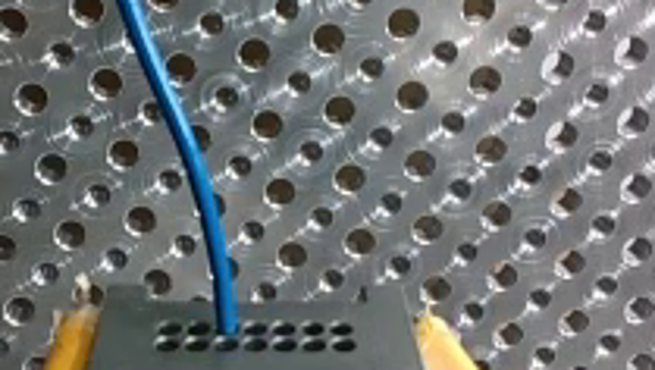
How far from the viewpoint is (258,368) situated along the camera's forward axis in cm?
11.3

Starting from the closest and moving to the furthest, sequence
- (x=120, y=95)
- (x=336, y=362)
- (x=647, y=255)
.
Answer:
(x=336, y=362) → (x=120, y=95) → (x=647, y=255)

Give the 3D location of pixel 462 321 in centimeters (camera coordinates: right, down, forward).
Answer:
(4.0, 4.1, 28.8)

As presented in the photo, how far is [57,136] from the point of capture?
0.249 metres

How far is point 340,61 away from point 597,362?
0.127 metres

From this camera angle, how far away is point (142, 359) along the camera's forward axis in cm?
11.4

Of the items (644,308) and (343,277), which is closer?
(343,277)

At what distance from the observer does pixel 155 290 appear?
273mm

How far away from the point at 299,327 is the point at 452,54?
154mm

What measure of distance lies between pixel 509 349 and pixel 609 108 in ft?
0.257

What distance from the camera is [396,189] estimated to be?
269 millimetres

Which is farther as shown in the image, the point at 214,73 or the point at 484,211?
the point at 484,211

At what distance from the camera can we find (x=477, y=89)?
268mm

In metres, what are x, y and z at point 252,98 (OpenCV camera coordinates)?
(-0.020, -0.023, 0.254)

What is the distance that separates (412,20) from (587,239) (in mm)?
85

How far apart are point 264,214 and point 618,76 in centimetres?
10.4

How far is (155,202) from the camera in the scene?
0.851ft

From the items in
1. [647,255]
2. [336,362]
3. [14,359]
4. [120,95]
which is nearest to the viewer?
[336,362]

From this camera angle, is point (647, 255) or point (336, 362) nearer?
point (336, 362)

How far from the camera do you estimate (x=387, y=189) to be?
269 millimetres

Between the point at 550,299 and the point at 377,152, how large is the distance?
7.3cm

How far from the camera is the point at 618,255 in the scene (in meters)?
0.288

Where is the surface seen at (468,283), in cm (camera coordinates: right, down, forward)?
(4.2, 2.9, 28.4)
